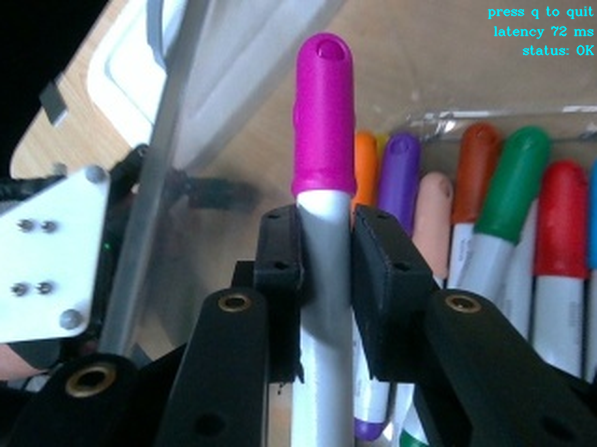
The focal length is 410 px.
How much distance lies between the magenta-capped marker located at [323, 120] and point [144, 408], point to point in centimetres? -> ~7.3 centimeters
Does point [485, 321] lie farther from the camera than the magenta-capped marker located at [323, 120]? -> nope
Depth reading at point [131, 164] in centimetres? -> Roughly 20.6 centimeters from the viewpoint.
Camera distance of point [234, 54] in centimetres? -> Somewhere near 27.9 centimeters.
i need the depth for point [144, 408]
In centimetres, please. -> Roughly 6.2 centimeters.
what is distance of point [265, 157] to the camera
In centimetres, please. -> Close to 25.2 centimeters.
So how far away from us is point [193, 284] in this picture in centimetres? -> Maybe 25.5 centimeters.
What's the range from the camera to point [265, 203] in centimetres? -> The camera is 24.5 centimeters from point [265, 203].
